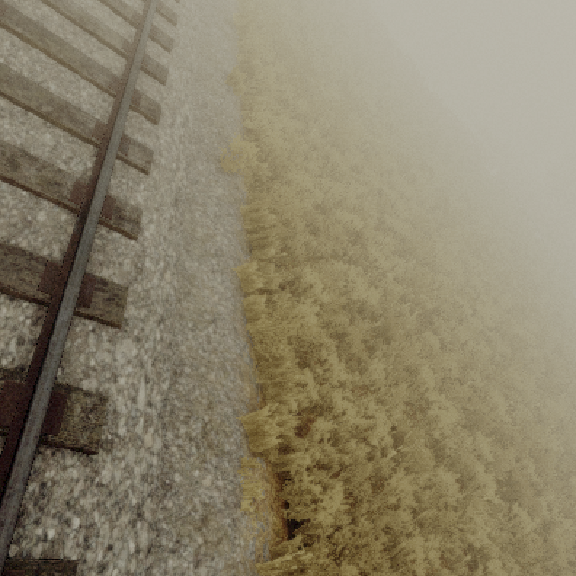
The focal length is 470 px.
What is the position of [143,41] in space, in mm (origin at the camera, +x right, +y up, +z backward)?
(-1985, 3448, -6707)

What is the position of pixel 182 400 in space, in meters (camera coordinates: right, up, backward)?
(-0.92, -1.01, -4.29)

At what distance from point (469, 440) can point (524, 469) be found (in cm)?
190

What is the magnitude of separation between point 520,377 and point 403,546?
6951mm

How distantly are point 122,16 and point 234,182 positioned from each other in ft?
9.73

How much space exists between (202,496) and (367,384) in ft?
12.5

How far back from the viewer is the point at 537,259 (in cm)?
2271

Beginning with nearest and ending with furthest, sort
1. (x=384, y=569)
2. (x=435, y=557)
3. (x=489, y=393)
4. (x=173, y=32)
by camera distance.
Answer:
(x=384, y=569) < (x=435, y=557) < (x=173, y=32) < (x=489, y=393)

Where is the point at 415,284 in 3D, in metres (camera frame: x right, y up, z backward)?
(2.87, 0.08, -10.14)

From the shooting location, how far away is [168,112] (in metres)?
6.56

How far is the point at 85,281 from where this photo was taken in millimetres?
4057

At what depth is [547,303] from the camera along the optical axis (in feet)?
65.1

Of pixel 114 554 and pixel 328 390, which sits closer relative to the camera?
pixel 114 554

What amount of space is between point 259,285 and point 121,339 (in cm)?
214

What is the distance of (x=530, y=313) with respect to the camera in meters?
15.5

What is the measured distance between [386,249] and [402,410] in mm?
4005

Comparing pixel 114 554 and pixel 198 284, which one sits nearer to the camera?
pixel 114 554

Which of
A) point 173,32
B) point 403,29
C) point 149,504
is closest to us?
point 149,504

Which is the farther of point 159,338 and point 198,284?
point 198,284

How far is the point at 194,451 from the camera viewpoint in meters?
4.07

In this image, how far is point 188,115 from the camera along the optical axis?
23.3ft

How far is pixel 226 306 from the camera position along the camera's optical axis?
17.6 ft
